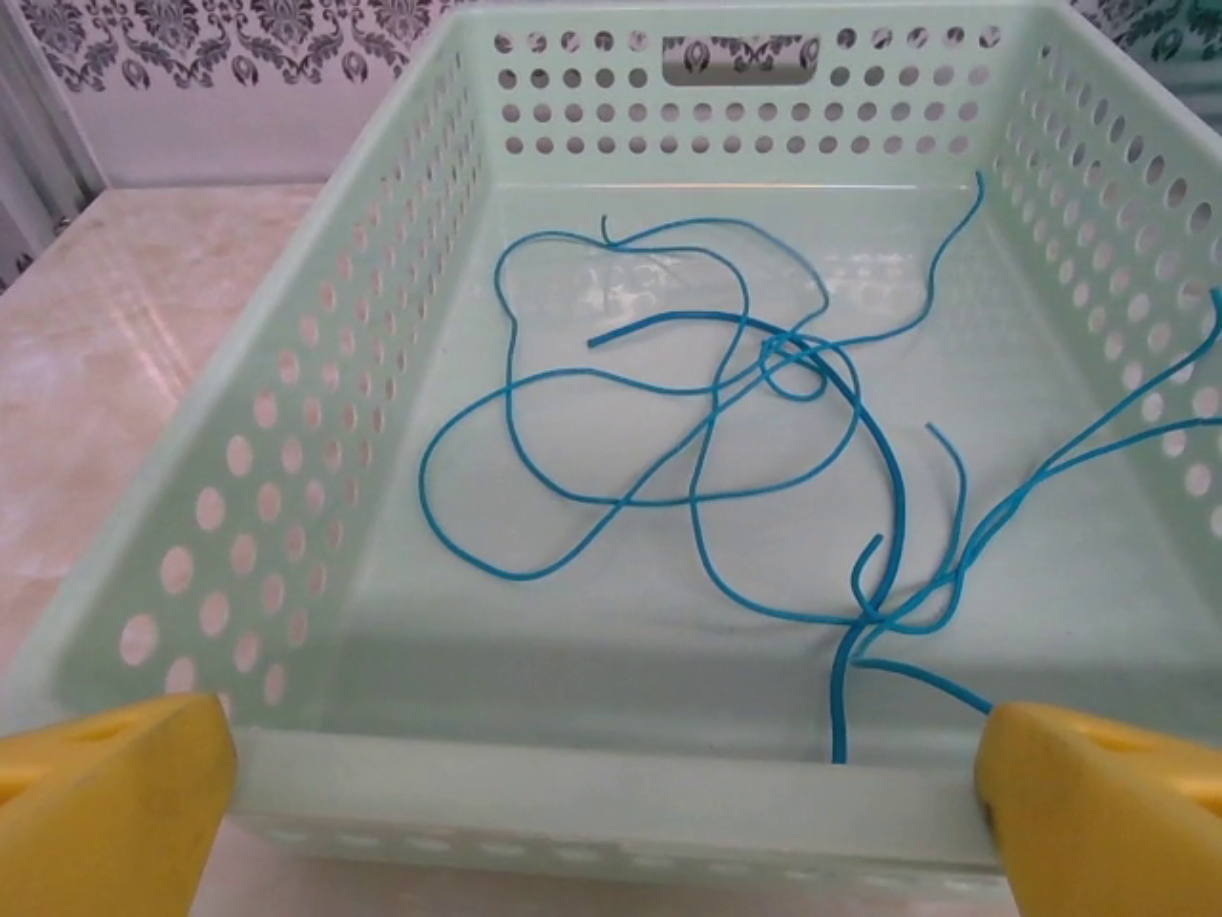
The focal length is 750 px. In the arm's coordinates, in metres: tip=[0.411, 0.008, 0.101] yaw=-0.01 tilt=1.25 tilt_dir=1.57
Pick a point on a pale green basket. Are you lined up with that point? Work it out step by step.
Pale green basket: at (573, 772)
Where the gripper would land if lowered vertically: (605, 768)
Offset right in the picture: about -0.005 m
Offset up in the picture: about -0.001 m
Picture right, in the arm's axes = (cos(yaw), sin(yaw)) = (cos(-0.01), sin(-0.01)) = (1.000, -0.010)
Picture up, in the arm's axes = (-sin(yaw), cos(yaw)) = (0.010, 1.000)
Move = offset right * picture right + offset up * picture up = -0.005 * (1.000, -0.010) + (-0.001) * (0.010, 1.000) = (-0.005, -0.001) m
New position = tip + move = (0.411, 0.008) + (-0.005, -0.001) = (0.406, 0.007) m
Distance to move = sqrt((-0.005)^2 + (-0.001)^2) = 0.005 m
Lined up (within 0.02 m)? 0.005 < 0.02, so yes
